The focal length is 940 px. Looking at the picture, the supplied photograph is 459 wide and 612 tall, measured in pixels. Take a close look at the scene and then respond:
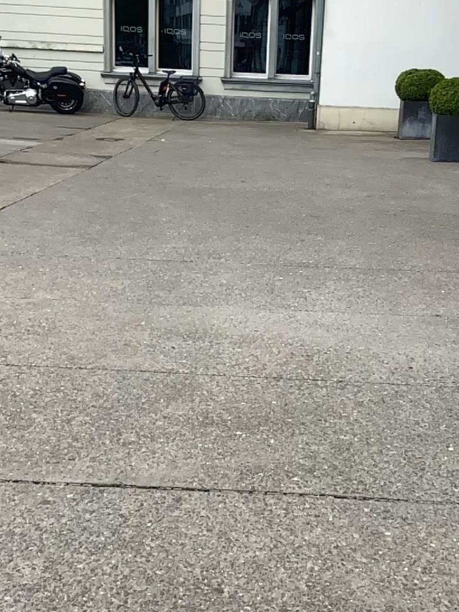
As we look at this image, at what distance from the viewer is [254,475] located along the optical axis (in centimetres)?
316

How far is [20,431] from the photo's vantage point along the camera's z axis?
3469mm

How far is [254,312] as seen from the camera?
194 inches

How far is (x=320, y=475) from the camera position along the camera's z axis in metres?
3.17

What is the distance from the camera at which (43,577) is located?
254 centimetres

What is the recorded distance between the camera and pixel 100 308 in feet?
16.1

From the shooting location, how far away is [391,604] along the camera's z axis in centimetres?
242

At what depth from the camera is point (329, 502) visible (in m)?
2.97

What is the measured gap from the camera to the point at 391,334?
4615 millimetres

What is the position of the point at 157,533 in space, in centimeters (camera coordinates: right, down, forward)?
(-21, 67, 278)
